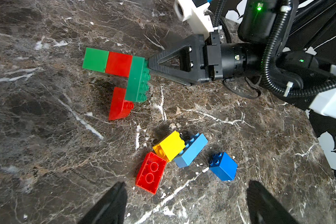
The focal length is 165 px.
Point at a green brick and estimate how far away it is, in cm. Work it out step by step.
Position in the image: (137, 79)
Endpoints: (128, 77), (148, 81)
Size in pixels = √((148 - 128)² + (81 - 77)²) = 20 px
True size ≈ 2.8 cm
Depth = focal length × true size / size in pixels = 165 × 2.8 / 20 = 23.1 cm
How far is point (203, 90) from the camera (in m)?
0.41
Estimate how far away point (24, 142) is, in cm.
20.5
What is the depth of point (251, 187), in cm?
9.1
